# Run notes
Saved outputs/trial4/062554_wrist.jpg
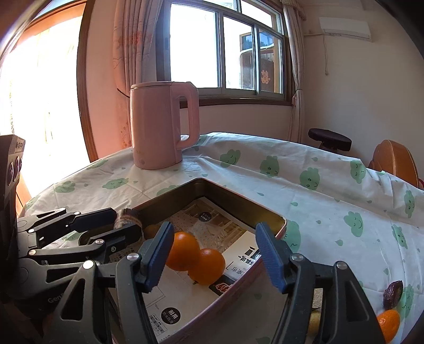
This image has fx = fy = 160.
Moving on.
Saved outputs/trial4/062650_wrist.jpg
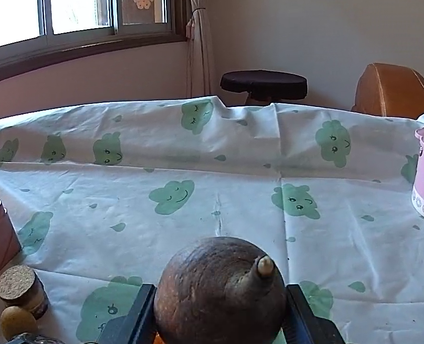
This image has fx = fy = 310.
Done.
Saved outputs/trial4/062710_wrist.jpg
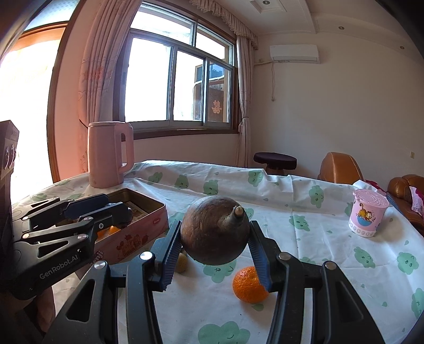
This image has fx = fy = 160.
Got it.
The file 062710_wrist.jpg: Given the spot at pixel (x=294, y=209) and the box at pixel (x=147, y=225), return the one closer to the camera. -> box at pixel (x=147, y=225)
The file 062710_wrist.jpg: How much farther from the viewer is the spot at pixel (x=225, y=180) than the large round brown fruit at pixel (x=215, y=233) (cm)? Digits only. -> 35.7
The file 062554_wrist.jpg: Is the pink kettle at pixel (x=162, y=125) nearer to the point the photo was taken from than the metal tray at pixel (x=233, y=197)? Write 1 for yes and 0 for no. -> 0
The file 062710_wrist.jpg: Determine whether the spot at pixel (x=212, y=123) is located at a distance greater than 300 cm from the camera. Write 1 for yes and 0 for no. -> 0
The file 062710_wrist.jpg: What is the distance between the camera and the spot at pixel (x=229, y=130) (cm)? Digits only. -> 223.5
